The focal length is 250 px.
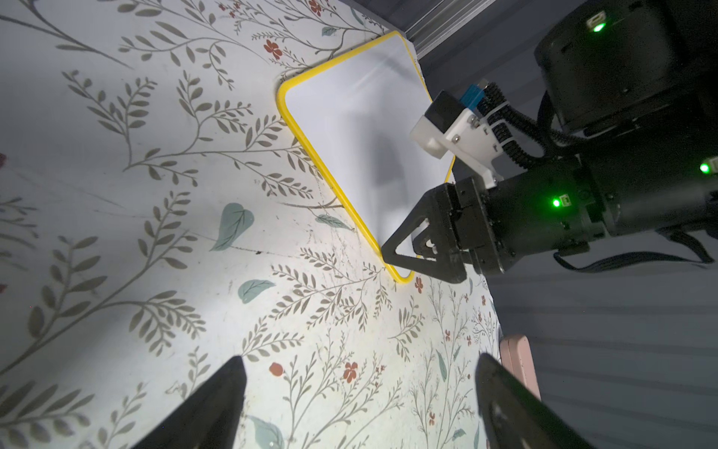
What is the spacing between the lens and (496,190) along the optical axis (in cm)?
17.7

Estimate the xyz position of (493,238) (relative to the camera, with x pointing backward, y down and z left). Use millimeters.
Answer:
(-165, 9, -88)

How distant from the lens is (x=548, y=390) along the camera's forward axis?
47.4cm

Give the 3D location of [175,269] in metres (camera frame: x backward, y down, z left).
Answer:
(-0.128, 0.022, 0.093)

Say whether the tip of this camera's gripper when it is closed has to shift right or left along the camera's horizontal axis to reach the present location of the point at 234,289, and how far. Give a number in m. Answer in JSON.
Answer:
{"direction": "left", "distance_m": 0.072}

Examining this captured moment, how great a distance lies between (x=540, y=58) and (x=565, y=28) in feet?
0.058

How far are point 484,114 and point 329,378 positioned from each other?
0.730 feet

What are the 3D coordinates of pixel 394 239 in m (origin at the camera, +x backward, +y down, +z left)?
(-0.212, 0.012, -0.030)

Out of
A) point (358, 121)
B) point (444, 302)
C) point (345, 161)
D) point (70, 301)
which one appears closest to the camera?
point (70, 301)

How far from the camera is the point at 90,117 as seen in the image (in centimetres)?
11.6

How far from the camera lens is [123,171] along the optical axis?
121mm

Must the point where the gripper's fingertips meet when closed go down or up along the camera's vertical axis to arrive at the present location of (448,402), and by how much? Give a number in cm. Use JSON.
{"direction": "down", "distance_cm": 13.8}

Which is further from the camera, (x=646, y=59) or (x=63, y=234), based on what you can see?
(x=646, y=59)

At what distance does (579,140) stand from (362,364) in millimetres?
213

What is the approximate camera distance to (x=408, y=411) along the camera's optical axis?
0.232 m

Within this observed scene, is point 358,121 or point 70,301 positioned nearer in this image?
point 70,301

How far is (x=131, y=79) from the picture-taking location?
0.131 metres

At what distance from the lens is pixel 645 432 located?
39.8 cm

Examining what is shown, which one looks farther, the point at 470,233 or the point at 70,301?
the point at 470,233

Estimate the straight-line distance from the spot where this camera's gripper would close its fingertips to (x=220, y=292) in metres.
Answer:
0.091

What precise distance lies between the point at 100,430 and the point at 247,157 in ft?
0.458

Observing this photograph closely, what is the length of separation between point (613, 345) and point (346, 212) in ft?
1.592

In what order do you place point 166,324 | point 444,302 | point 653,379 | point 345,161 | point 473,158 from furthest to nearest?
point 653,379 → point 444,302 → point 345,161 → point 473,158 → point 166,324

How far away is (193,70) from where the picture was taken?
0.507ft

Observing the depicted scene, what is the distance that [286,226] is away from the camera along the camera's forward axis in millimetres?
179

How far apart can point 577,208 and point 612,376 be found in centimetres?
45.2

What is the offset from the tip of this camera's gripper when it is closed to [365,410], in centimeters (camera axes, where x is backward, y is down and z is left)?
(-10.2, 8.6, -0.5)
